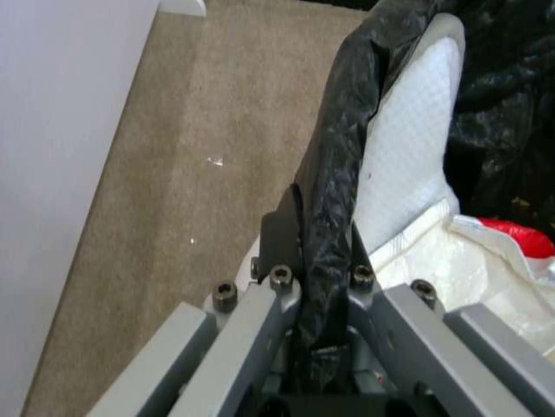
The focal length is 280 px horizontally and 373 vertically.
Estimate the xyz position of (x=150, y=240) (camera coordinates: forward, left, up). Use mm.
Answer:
(549, 245, -46)

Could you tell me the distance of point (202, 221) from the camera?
575 mm

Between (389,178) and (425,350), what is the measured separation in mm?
97

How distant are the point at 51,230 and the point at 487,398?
0.566 metres

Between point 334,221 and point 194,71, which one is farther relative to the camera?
point 194,71

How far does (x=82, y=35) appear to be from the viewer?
1.632 ft

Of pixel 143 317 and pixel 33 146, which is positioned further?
pixel 143 317

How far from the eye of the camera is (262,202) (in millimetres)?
605

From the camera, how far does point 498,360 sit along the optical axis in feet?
0.230

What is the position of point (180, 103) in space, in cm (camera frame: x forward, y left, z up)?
(69.4, 23.6, 19.5)

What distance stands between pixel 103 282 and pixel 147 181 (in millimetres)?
174

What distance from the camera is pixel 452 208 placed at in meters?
0.172

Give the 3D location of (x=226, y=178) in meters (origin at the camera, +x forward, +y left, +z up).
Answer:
(0.623, 0.109, 0.051)

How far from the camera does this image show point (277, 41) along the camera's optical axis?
822 mm

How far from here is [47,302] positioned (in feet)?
1.495

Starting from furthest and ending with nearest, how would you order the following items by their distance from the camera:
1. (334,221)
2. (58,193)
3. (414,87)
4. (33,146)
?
(58,193) > (33,146) > (414,87) > (334,221)

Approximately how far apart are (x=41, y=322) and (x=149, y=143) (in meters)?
0.322

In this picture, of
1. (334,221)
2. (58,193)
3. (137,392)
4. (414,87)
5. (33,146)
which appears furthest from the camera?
(58,193)

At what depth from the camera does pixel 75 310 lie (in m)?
0.486

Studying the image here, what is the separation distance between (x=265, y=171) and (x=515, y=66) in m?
0.511

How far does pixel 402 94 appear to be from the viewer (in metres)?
0.135

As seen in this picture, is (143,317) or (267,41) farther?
(267,41)
